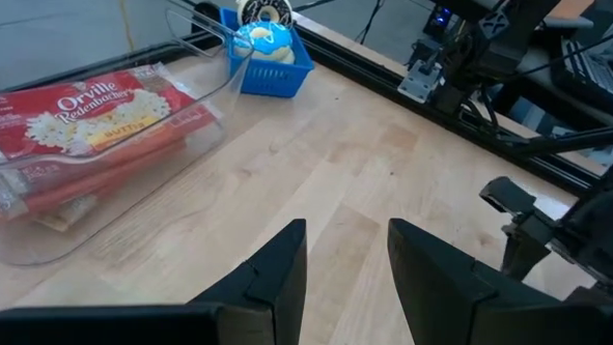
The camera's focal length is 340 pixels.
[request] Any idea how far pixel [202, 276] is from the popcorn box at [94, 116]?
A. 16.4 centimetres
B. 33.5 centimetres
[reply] A
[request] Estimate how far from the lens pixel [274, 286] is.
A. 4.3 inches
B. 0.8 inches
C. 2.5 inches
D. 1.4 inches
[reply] C
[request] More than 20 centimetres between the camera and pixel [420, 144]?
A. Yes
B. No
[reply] A
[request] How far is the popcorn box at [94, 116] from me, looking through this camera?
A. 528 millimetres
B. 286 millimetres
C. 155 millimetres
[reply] B
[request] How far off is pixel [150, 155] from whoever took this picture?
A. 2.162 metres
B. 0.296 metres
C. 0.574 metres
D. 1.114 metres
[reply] B
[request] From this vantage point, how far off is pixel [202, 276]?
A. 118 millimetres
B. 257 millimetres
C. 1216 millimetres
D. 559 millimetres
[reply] B
